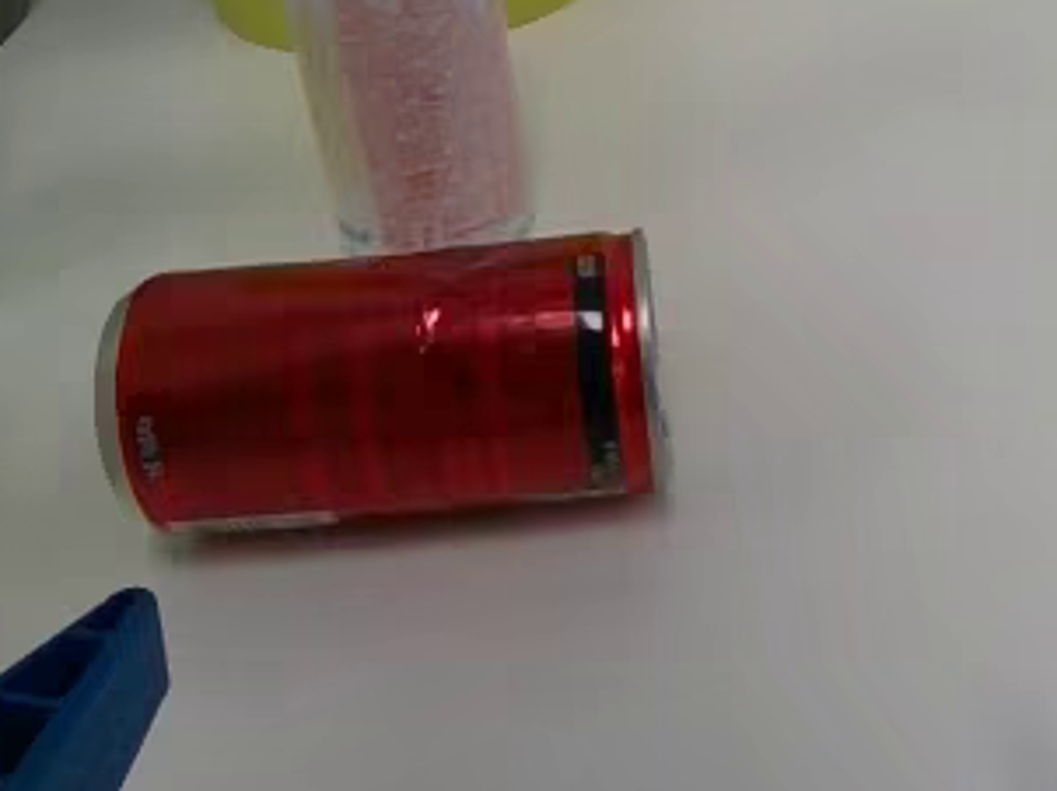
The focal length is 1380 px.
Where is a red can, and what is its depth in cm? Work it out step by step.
Location: (551, 365)
Opposite edges: (96, 412), (657, 360)
Size in pixels = sqrt((657 - 96)^2 + (412 - 360)^2) = 563 px
Physical size ≈ 10.3 cm
Depth = focal length * physical size / size in pixels = 1380 * 10.3 / 563 = 25.2 cm
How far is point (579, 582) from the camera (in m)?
0.27
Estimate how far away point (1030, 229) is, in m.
0.36
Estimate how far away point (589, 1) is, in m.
0.51
